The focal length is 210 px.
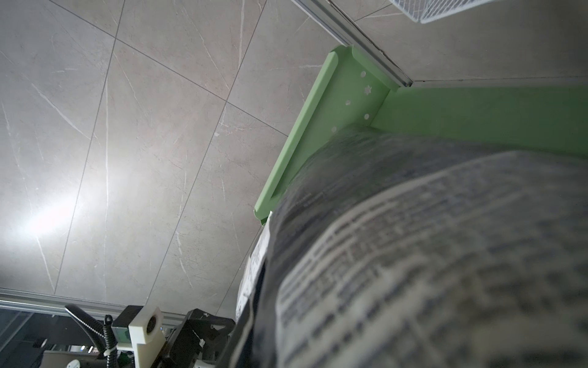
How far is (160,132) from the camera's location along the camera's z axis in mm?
527

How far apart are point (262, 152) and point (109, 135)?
38.1 cm

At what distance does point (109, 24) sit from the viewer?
43.0 centimetres

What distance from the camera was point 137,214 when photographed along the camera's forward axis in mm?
595

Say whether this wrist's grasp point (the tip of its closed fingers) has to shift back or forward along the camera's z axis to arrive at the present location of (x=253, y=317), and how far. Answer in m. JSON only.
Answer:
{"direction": "back", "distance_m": 0.028}

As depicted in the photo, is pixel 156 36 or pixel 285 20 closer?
pixel 156 36

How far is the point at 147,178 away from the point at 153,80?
237 millimetres

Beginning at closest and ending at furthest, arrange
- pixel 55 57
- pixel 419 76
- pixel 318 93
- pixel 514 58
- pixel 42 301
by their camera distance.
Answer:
pixel 318 93, pixel 514 58, pixel 55 57, pixel 419 76, pixel 42 301

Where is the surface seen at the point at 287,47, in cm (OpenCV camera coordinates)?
(1.4, -32.1, 52.0)

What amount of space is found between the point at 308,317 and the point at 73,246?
0.818 meters

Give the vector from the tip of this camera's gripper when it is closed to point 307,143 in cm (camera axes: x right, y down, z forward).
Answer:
(2.8, -9.1, 12.6)

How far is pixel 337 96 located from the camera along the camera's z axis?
0.687 ft

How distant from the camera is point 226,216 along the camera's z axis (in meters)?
0.661

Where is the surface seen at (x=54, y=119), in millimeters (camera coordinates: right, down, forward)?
(-518, -139, 470)

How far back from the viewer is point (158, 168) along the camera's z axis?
0.560 meters

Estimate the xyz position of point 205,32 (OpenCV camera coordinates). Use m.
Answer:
(-0.172, -0.323, 0.471)

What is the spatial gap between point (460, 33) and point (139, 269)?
96.7 cm

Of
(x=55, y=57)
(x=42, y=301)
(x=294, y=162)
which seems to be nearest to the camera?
(x=294, y=162)

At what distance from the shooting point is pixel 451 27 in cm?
35.9

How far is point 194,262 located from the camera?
70.0cm

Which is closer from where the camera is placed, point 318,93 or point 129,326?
point 318,93

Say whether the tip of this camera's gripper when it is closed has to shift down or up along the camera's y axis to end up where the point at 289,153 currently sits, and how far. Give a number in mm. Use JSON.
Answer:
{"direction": "up", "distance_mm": 81}

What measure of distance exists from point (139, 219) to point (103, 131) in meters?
0.240

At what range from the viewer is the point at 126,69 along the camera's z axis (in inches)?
18.29

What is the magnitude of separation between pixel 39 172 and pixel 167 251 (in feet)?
1.186

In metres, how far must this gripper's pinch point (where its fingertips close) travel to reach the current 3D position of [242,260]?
0.694

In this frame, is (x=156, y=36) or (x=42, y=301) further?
(x=42, y=301)
